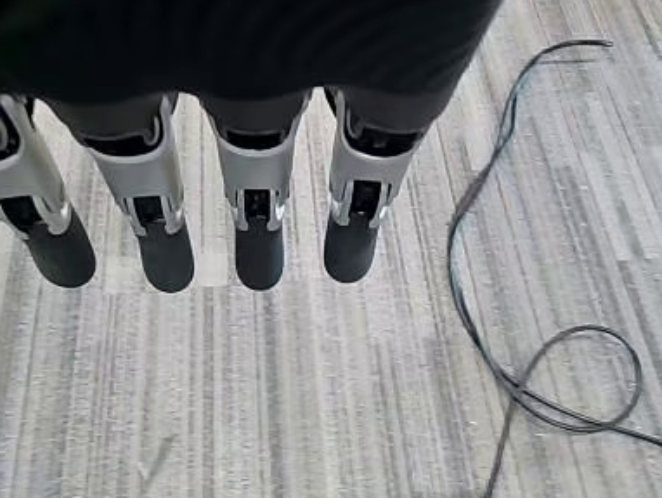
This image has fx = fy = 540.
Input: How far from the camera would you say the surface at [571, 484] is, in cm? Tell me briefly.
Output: The depth of the surface at [571, 484] is 54.4 cm.
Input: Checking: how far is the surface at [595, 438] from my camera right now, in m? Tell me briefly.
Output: From where the picture was taken, the surface at [595, 438] is about 0.567 m away.
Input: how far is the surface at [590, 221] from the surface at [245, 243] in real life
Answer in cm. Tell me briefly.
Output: The real-world distance between the surface at [245, 243] and the surface at [590, 221] is approximately 63.3 cm.
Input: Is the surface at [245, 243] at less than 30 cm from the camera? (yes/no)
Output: yes
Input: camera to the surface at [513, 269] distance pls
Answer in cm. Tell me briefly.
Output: From where the picture was taken, the surface at [513, 269] is about 65.1 cm away.
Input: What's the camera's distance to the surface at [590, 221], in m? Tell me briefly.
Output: The depth of the surface at [590, 221] is 0.678 m.
